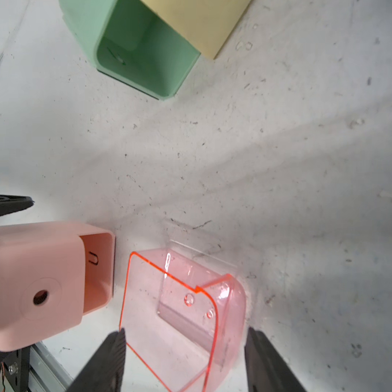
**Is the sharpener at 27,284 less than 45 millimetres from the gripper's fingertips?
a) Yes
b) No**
b

